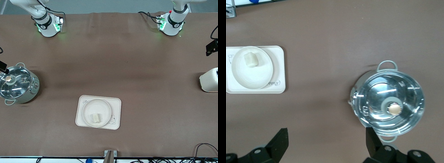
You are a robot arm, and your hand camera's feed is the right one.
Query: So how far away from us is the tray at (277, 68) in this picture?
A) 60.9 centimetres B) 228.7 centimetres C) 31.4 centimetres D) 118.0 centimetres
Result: A
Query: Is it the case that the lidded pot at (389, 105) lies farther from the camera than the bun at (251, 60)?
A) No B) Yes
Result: A
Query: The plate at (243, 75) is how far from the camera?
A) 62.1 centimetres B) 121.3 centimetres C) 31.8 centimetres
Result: A
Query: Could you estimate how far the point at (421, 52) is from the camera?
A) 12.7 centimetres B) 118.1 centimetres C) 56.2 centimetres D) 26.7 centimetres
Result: C
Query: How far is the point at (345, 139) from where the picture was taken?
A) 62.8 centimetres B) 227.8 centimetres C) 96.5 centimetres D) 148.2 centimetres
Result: A
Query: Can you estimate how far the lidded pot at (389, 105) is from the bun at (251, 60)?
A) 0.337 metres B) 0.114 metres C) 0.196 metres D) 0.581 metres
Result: D
